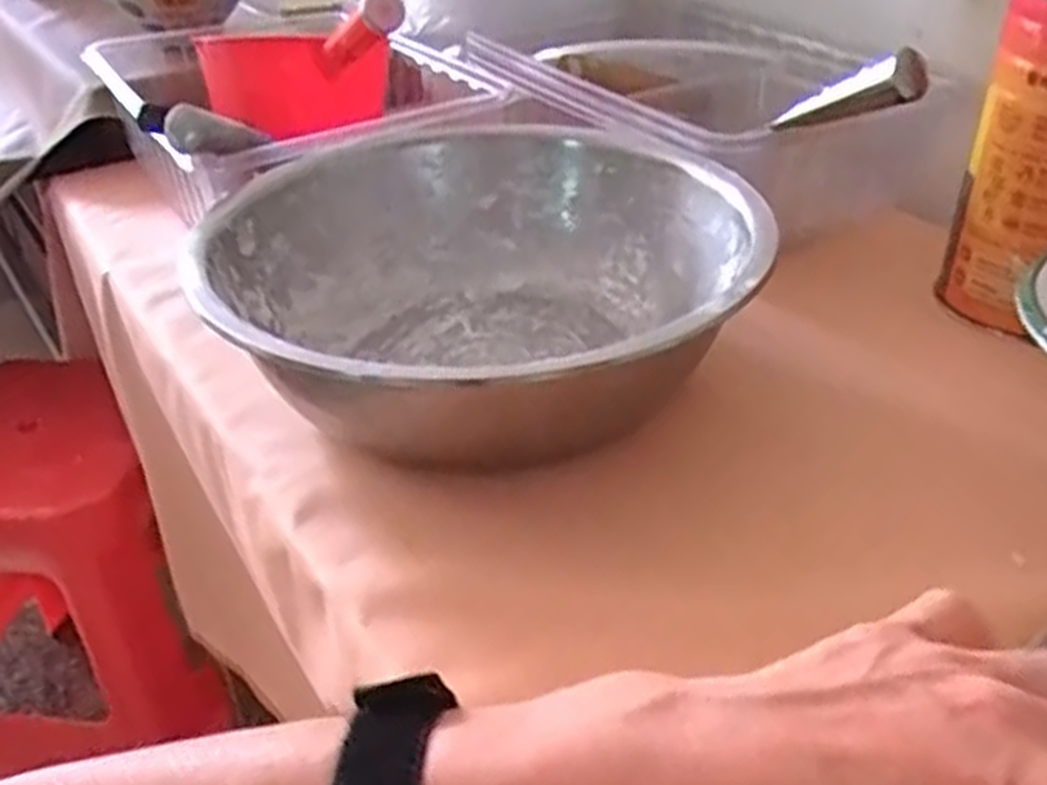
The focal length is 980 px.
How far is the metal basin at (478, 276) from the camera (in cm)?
62.3
